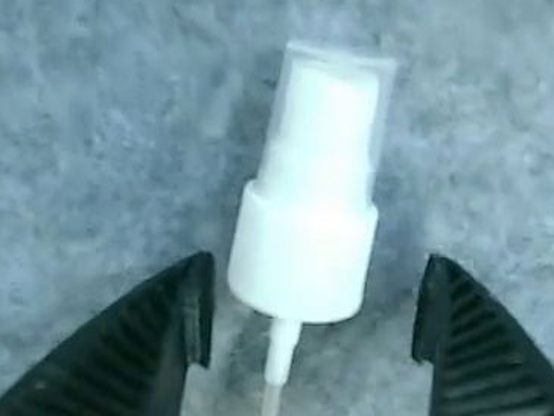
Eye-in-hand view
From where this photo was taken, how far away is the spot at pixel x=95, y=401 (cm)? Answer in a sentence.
The distance between the lens and the spot at pixel x=95, y=401 is 9.1cm.
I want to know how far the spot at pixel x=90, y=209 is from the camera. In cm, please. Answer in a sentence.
Seen from the camera, the spot at pixel x=90, y=209 lies at a depth of 12.2cm.
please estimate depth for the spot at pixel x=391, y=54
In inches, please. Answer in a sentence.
From the viewpoint of this photo, the spot at pixel x=391, y=54 is 4.4in away.
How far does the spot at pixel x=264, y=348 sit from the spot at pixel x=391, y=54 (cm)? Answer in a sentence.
The spot at pixel x=391, y=54 and the spot at pixel x=264, y=348 are 6.0cm apart.
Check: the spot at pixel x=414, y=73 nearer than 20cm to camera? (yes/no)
Yes.
